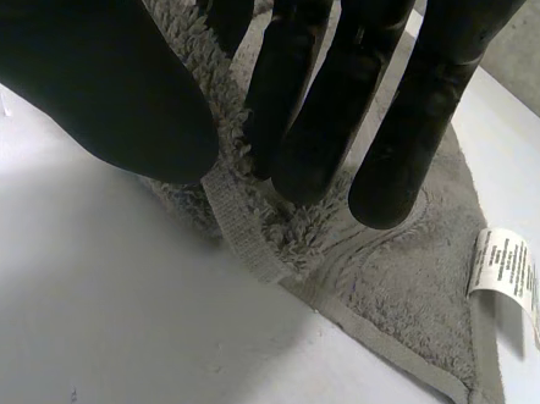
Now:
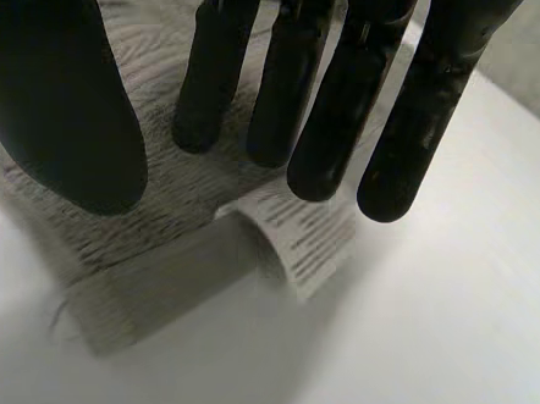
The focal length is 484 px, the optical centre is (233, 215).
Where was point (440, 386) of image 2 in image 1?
out of view
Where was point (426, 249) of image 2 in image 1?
out of view
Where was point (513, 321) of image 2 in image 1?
out of view
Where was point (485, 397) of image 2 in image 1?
out of view
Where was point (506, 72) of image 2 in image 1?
out of view
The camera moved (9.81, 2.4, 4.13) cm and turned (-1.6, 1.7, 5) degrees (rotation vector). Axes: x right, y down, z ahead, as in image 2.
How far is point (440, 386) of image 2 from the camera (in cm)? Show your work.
In image 1: out of view, so can't triangulate
Depth by eye ≈ 15.6 cm
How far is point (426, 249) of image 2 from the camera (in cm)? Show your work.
In image 1: out of view, so can't triangulate
Depth by eye ≈ 20.6 cm
